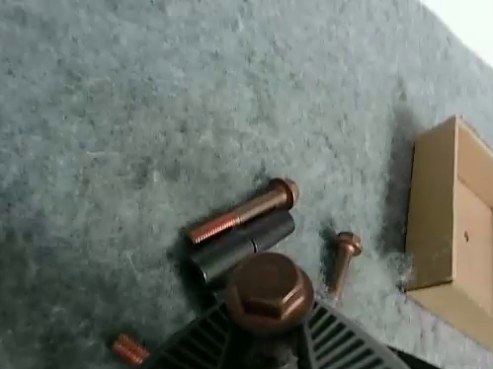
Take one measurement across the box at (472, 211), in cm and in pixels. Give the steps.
True size ~ 17.7 cm
Edge pixels: (464, 122), (484, 345)
Size in pixels = sqrt((484 - 464)**2 + (345 - 122)**2) = 224 px
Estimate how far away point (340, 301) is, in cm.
26.6
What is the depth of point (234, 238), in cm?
21.4
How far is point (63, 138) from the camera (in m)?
0.19
